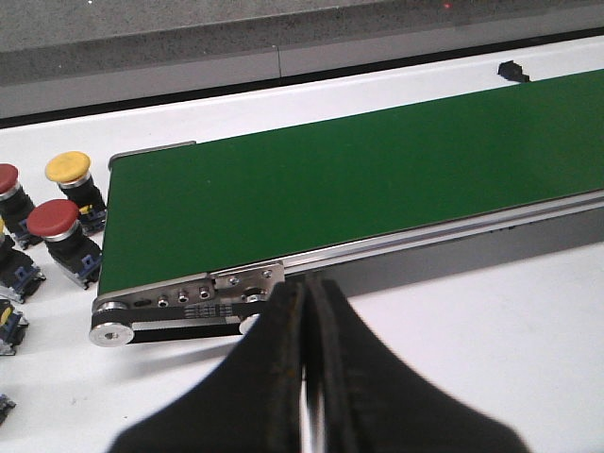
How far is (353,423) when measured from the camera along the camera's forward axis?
0.064 metres

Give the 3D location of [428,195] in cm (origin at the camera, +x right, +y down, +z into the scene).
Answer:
(9.9, -0.8, 36.4)

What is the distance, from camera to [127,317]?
0.306m

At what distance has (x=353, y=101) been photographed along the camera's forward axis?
578 millimetres

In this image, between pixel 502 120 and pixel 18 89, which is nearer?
pixel 502 120

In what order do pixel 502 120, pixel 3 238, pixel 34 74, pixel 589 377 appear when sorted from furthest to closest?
1. pixel 34 74
2. pixel 502 120
3. pixel 3 238
4. pixel 589 377

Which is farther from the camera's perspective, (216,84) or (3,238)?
(216,84)

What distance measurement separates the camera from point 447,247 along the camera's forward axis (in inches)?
16.28

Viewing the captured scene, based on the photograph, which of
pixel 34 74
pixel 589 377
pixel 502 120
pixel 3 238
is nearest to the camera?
pixel 589 377

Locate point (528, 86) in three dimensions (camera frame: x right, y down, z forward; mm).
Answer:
(222, -117, 458)

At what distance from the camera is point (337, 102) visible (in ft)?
1.899

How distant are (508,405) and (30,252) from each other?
0.425 m

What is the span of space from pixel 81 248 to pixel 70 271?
0.87 inches

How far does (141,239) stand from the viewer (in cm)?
35.1

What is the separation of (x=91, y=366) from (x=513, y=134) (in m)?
0.397

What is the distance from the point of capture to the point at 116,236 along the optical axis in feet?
1.163

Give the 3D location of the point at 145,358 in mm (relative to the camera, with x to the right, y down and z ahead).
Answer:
(-121, 118, 359)

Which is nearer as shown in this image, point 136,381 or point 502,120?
point 136,381

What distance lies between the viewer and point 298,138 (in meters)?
0.425

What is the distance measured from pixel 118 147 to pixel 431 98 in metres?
0.379

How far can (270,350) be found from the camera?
3.26 inches

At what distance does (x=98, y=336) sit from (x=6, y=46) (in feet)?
1.296

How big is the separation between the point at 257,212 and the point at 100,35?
12.91 inches
